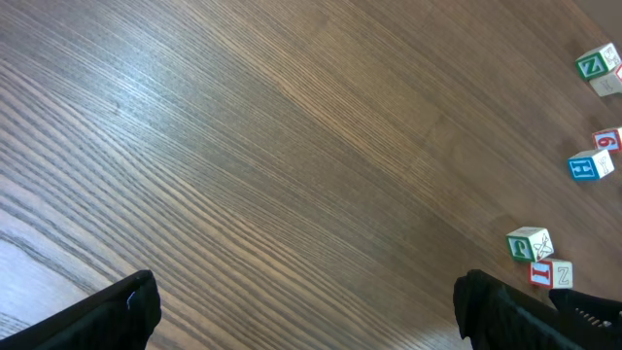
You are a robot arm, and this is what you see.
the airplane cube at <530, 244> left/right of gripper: Right
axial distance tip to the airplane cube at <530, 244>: 20.5cm
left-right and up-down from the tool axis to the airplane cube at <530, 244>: Right: 24.0cm / down: 14.7cm
